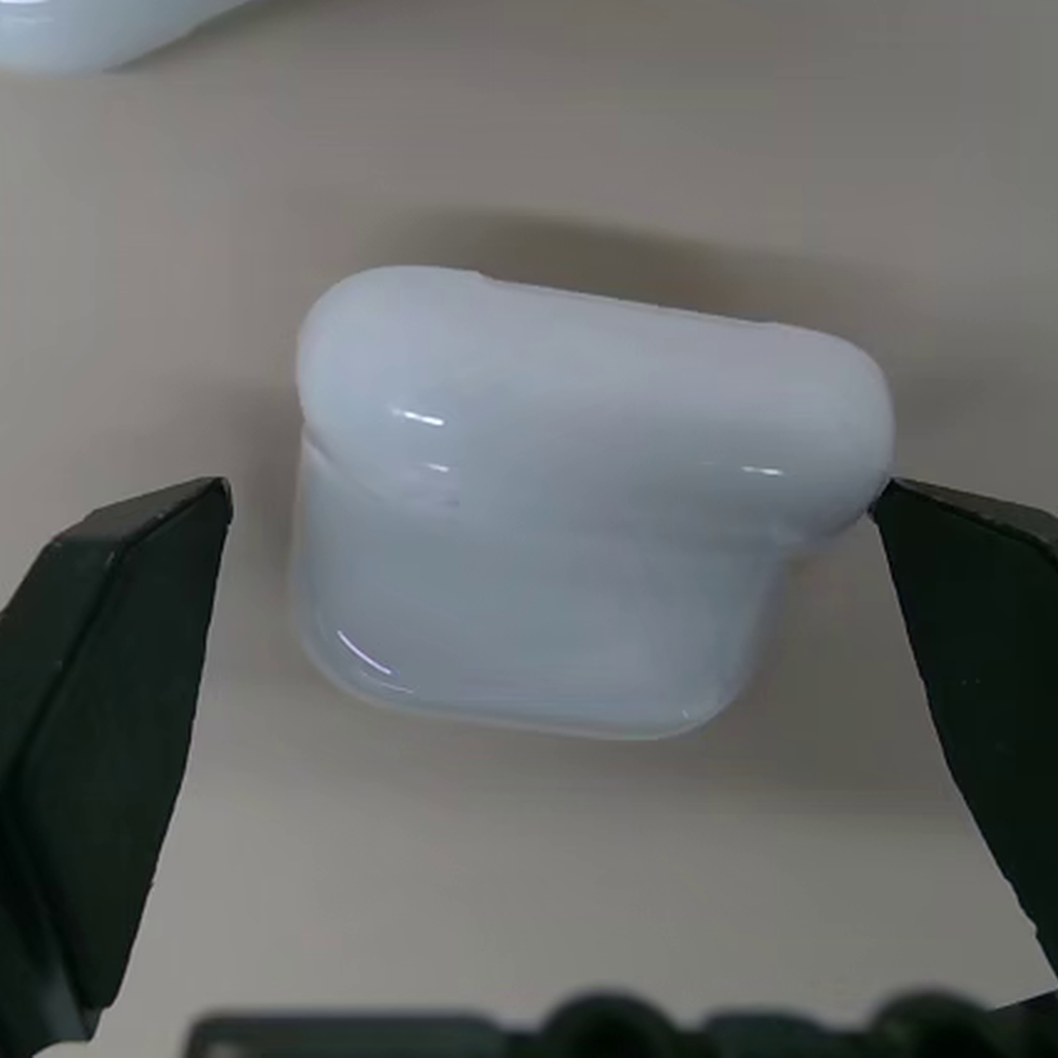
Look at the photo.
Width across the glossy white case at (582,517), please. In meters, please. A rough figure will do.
Side to side, the width of the glossy white case at (582,517) is about 0.05 m.
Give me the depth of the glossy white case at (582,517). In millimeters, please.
The glossy white case at (582,517) appears at a camera distance of 88 mm.
